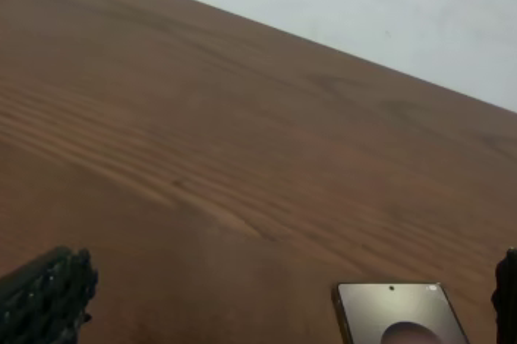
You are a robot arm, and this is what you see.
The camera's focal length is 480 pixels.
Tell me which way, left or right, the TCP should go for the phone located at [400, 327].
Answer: Right, judging by the image.
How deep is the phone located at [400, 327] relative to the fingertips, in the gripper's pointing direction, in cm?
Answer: 12.3 centimeters in the pointing direction.
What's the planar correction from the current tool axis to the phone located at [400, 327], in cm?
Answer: Go 6.2 centimeters to the right and 16.7 centimeters down.
